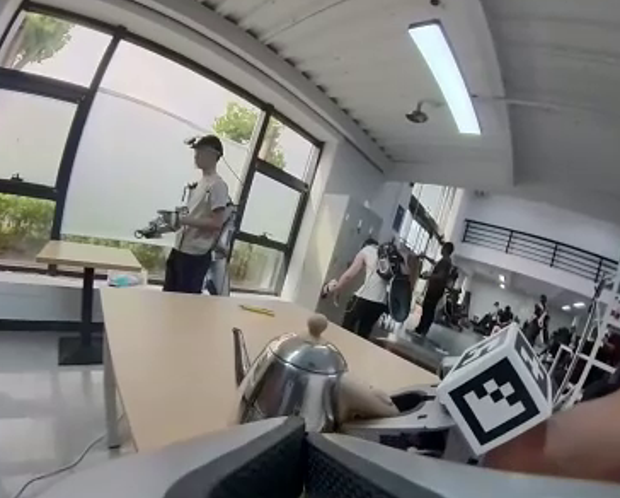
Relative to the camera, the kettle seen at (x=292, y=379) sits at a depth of 23.4 cm.
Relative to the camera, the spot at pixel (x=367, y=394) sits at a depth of 22.8 cm.
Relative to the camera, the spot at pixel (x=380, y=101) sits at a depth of 272.4 cm.
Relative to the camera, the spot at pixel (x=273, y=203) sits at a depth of 317.2 cm.
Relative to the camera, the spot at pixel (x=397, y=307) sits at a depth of 214.1 cm.
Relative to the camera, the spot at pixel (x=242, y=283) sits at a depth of 311.6 cm.
